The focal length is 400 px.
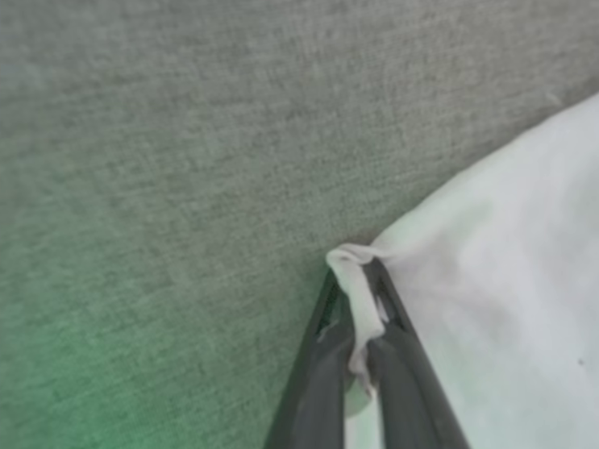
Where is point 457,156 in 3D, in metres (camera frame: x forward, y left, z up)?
(0.091, -0.038, 0.016)

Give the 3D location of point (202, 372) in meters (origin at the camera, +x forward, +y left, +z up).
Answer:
(0.092, 0.021, -0.033)

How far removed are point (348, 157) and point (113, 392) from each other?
7.1 cm

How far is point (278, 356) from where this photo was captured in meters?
0.09

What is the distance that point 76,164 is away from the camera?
0.08 meters

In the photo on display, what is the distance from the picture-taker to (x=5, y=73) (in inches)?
2.99

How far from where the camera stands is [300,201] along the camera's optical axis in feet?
0.28

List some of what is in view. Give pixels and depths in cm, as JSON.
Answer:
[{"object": "garment", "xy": [571, 319], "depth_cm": 9.7}]

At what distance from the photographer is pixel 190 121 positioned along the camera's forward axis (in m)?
0.08

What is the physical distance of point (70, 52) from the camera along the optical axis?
76 millimetres

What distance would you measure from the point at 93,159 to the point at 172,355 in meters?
0.04

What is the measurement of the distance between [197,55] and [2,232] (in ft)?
0.16

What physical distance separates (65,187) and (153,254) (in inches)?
0.79

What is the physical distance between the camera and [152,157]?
0.267ft

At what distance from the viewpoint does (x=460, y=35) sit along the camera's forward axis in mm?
83
